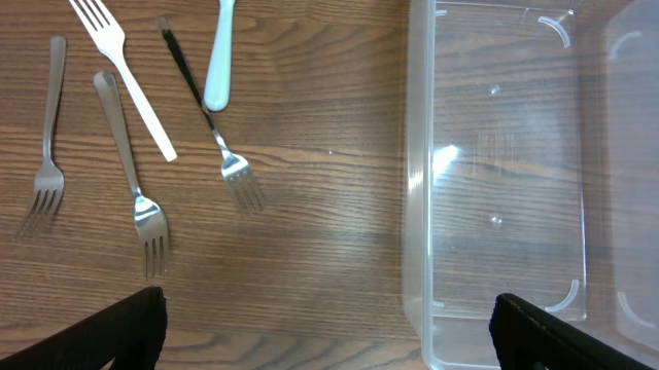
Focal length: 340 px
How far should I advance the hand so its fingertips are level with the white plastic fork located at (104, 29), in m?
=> Approx. 0.264 metres.
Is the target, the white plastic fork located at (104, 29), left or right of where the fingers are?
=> Confirmed: left.
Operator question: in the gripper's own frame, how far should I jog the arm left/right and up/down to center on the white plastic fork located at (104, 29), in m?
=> Go 0.207 metres left and 0.068 metres up.
